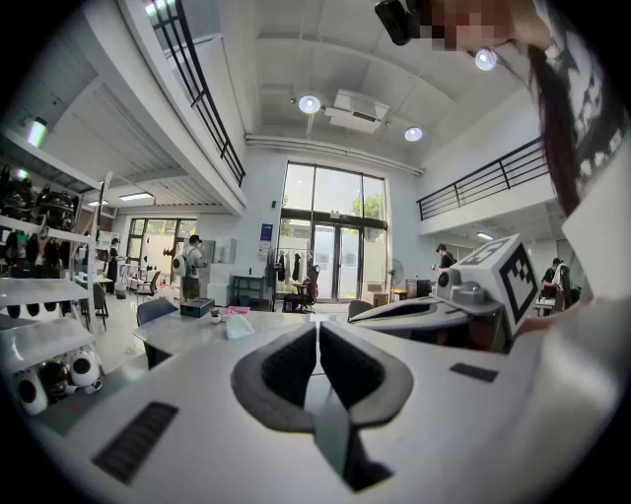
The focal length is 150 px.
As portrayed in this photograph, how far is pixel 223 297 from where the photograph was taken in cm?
301.3

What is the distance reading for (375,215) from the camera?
4.625 metres

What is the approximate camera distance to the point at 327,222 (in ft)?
14.195

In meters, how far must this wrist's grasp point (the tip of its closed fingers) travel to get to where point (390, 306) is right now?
0.085

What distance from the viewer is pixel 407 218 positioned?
4.428m

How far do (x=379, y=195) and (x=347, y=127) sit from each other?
7.931 ft

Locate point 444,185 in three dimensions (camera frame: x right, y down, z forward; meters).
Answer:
(3.927, -1.965, 3.496)

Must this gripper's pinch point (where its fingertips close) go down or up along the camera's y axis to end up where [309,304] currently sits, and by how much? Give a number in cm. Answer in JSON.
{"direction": "down", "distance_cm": 109.2}

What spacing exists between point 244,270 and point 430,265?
5667mm

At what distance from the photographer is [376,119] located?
107.76 inches

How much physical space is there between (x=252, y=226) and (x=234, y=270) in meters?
1.231

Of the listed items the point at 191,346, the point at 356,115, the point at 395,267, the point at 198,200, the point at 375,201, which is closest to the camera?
the point at 191,346

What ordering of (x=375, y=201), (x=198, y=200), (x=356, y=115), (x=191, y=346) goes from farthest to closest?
1. (x=375, y=201)
2. (x=198, y=200)
3. (x=356, y=115)
4. (x=191, y=346)

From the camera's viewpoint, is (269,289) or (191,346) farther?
(269,289)

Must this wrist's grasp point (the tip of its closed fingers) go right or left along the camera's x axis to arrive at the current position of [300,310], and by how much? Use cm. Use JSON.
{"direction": "left", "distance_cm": 36.1}

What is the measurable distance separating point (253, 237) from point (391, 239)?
3.974 meters

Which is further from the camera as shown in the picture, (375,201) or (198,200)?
(375,201)

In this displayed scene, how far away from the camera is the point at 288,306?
325.2 cm

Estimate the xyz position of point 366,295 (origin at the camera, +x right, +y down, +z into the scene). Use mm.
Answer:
(1384, 1283, 3868)

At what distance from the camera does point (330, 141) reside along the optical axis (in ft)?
12.953

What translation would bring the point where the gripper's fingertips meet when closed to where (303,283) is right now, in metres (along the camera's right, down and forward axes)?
(-0.303, 0.724, 3.244)

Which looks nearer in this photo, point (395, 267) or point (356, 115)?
point (356, 115)

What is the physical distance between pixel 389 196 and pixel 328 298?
379.5 centimetres

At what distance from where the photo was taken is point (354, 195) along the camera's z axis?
4.575 metres

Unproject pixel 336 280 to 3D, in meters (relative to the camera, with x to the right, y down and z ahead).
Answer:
(0.595, 0.885, 4.184)

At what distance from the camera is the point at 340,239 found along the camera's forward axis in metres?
4.364

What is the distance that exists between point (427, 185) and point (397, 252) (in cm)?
267.5
